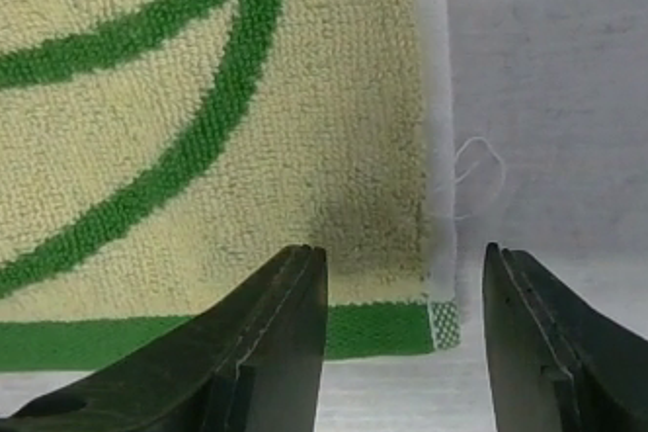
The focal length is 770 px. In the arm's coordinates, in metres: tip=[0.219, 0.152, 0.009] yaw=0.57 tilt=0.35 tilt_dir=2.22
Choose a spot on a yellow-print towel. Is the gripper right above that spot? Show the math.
Yellow-print towel: pixel (108, 57)
Going straight down, the gripper lands at: (392, 229)
Error right in the picture ~ -0.052 m
Error up in the picture ~ 0.036 m
Picture right, in the arm's axes = (cos(yaw), sin(yaw)) = (cos(0.57), sin(0.57)) = (0.842, 0.540)
Picture up, in the arm's axes = (-sin(yaw), cos(yaw)) = (-0.540, 0.842)
Move = error right * picture right + error up * picture up = -0.052 * (0.842, 0.540) + 0.036 * (-0.540, 0.842) = (-0.063, 0.002) m
Target = tip + move = (0.219, 0.152) + (-0.063, 0.002) = (0.156, 0.154) m
Length of the move = sqrt((-0.063)**2 + 0.002**2) = 0.063 m
Lined up (within 0.02 m)? 0.063 >= 0.02, so no
